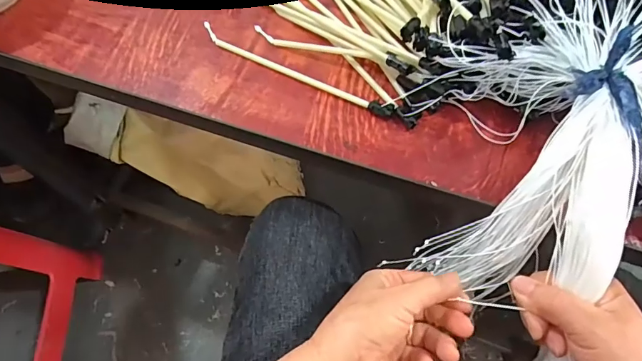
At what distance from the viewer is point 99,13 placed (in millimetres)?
477

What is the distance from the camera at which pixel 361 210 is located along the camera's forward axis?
1.02 m

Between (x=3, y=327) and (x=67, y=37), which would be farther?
(x=3, y=327)

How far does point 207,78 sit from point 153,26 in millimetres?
101

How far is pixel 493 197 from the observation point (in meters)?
0.35

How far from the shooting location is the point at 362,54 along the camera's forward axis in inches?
16.14

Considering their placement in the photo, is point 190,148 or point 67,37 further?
point 190,148

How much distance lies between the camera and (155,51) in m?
0.45

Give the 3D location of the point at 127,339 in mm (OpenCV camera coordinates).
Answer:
(-424, 349, 935)

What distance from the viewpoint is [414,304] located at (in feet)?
0.99

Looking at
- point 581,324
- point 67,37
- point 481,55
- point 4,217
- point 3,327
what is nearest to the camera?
point 581,324

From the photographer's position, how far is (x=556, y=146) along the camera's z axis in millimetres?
315

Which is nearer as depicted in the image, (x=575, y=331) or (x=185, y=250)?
(x=575, y=331)

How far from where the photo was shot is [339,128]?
0.39 metres

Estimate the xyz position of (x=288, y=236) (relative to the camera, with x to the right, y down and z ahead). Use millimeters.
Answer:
(-30, 52, 394)

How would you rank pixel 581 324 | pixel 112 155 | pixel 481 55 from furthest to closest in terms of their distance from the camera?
pixel 112 155 → pixel 481 55 → pixel 581 324

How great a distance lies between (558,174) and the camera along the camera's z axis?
1.024ft

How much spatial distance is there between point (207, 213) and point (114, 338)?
33.4 cm

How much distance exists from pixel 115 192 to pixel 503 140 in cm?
84.8

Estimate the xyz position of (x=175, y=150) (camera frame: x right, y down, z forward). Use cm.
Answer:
(-28.3, -5.8, 83.1)

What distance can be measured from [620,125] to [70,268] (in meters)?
0.98

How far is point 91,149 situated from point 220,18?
0.45m

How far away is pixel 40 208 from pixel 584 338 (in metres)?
1.02
